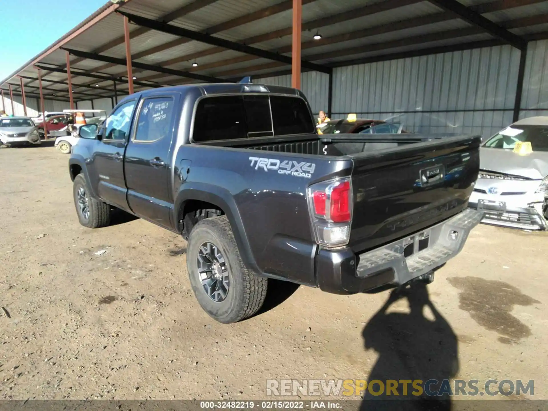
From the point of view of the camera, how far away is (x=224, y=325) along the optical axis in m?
3.20

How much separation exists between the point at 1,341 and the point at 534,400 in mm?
3855

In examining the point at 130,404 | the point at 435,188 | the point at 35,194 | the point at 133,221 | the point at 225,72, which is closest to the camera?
the point at 130,404

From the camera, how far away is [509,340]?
295 cm

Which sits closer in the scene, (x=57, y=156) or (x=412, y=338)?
(x=412, y=338)

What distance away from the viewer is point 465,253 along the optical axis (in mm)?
4781

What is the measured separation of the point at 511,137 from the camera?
21.0 feet

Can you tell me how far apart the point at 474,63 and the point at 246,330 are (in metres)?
15.7

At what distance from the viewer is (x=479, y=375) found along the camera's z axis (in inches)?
100

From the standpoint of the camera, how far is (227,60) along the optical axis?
19.9 meters

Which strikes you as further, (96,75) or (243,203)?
(96,75)

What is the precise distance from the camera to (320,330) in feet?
10.2

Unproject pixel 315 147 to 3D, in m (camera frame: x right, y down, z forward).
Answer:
(0.48, -0.68, 4.30)

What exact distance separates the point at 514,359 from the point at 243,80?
140 inches

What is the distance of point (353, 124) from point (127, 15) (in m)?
8.37

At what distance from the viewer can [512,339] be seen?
296cm

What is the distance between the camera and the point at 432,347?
112 inches

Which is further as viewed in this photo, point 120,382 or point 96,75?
point 96,75

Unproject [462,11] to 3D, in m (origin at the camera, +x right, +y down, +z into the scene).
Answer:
(5.34, -5.49, 10.48)

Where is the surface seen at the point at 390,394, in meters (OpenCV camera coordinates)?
(0.75, 1.23, 2.40)

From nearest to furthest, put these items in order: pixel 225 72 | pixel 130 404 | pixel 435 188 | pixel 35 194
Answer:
1. pixel 130 404
2. pixel 435 188
3. pixel 35 194
4. pixel 225 72

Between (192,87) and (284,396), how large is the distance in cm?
272

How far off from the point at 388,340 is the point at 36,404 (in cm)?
248
